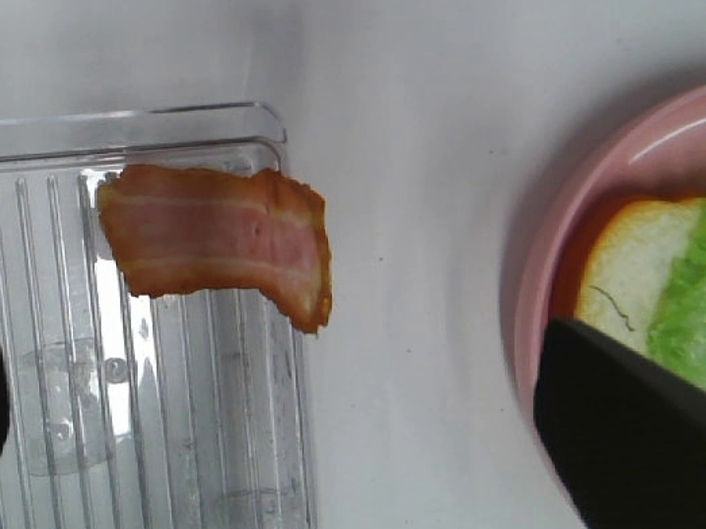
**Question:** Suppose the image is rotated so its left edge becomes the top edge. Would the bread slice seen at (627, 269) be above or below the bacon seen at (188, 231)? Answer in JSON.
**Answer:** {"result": "below"}

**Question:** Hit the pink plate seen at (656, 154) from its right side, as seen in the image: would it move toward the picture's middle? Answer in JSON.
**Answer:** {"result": "yes"}

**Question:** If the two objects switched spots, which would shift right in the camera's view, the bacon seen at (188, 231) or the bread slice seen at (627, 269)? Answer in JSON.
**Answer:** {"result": "the bacon"}

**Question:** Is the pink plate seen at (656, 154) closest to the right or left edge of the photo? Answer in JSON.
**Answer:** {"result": "right"}

